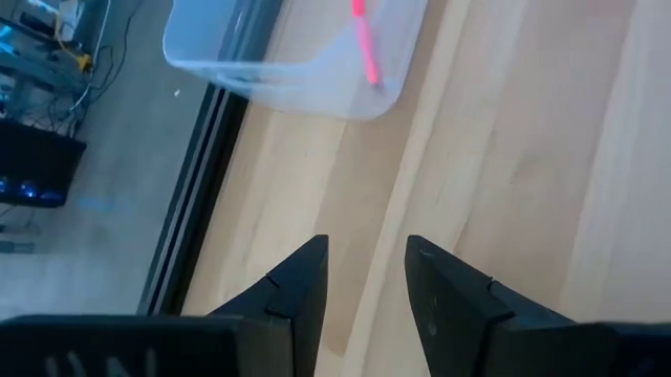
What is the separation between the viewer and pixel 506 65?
0.624ft

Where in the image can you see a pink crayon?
[365,42]

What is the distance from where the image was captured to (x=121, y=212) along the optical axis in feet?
6.31

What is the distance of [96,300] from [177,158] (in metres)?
0.93

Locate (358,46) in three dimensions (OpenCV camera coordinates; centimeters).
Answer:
(1.0, -7.2, 16.8)

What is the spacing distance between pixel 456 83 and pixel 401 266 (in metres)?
0.11

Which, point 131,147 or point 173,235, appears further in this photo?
point 131,147

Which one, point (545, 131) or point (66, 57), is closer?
point (545, 131)

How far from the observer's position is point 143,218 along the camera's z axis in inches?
71.42

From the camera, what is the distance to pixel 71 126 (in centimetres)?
236.7

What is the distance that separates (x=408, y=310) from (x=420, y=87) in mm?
135

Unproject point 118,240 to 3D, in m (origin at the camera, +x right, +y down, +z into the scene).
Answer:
(-1.226, 0.272, 1.879)

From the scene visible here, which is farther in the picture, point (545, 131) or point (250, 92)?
point (250, 92)

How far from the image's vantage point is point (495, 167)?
0.18 metres

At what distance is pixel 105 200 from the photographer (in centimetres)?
203.1

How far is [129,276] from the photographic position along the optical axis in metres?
1.77

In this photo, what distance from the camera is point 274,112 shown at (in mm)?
268

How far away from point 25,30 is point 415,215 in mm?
3436
